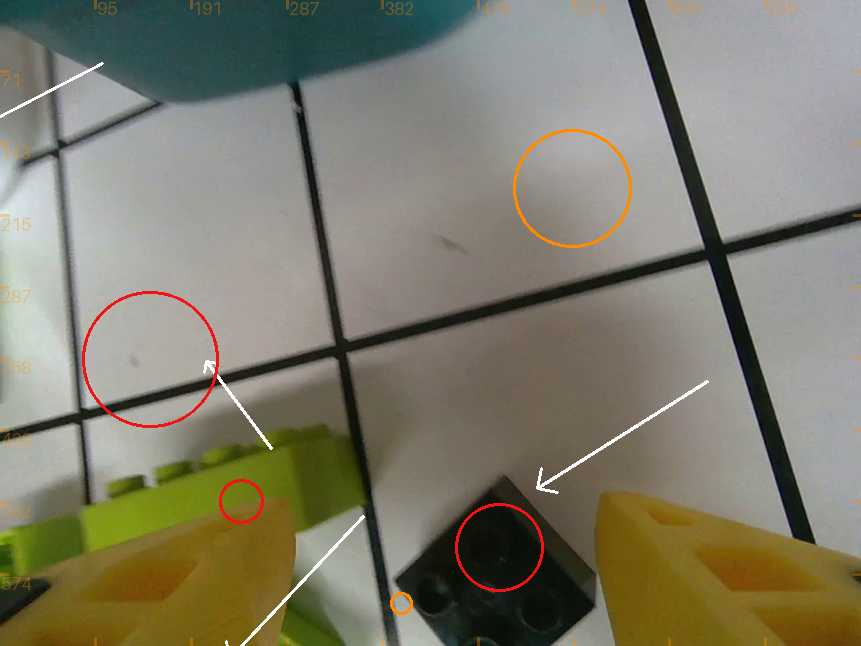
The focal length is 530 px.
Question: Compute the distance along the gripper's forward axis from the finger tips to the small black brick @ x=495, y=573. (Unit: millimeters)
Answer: 10 millimeters.

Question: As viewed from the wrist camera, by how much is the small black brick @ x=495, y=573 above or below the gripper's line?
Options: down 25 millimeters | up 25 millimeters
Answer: down 25 millimeters

